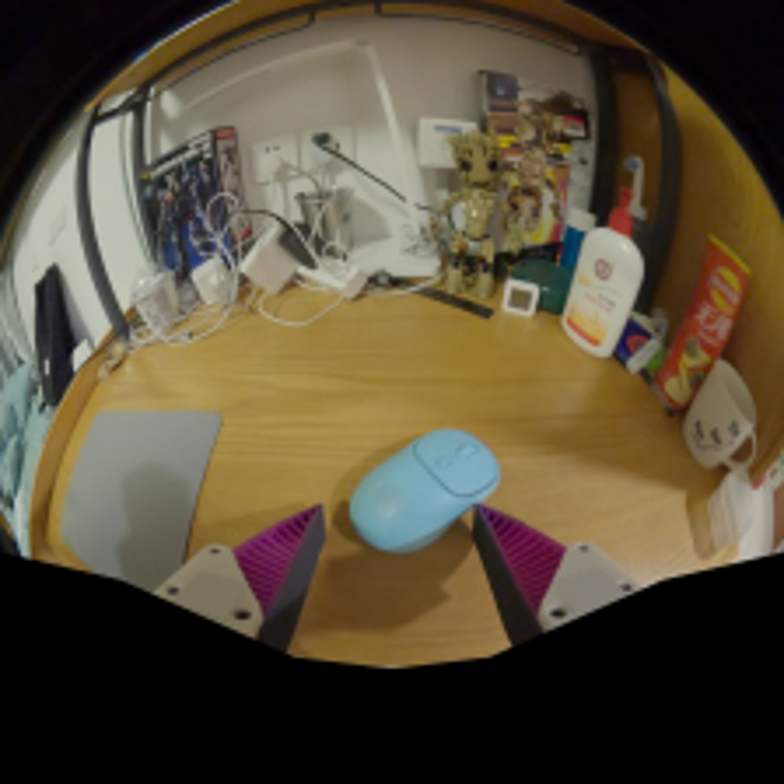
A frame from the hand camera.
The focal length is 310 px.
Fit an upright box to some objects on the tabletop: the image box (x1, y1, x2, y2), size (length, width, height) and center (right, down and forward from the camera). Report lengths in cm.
1. blue computer mouse: [350, 430, 500, 553]; [9.1, 5.2, 4.9]; [1.9, 6.8, 18.5] cm

